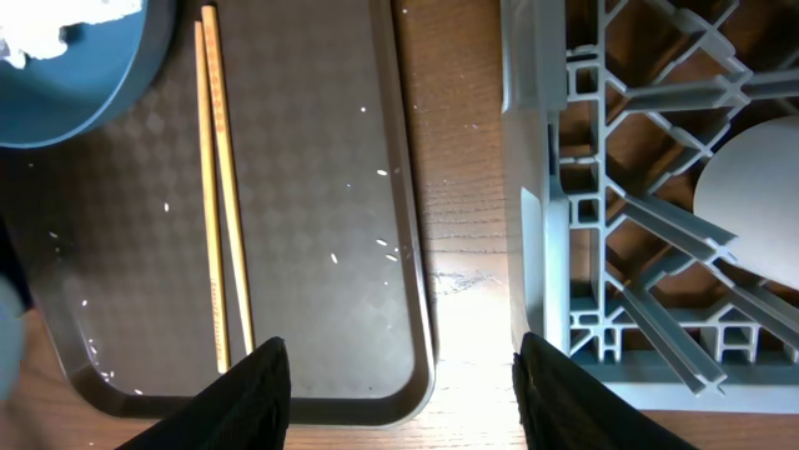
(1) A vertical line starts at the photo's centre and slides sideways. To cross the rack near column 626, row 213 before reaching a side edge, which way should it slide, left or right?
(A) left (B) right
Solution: (B)
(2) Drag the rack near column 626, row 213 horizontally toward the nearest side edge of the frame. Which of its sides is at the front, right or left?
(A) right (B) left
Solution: (A)
